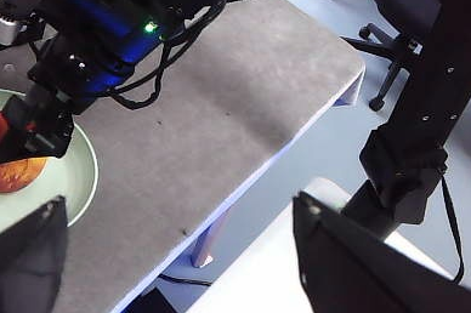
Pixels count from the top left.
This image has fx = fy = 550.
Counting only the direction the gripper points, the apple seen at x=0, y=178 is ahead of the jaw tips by 34.2 centimeters.
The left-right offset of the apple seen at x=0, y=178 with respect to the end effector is 16.8 centimeters left.
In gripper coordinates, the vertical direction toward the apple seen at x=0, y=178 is down.
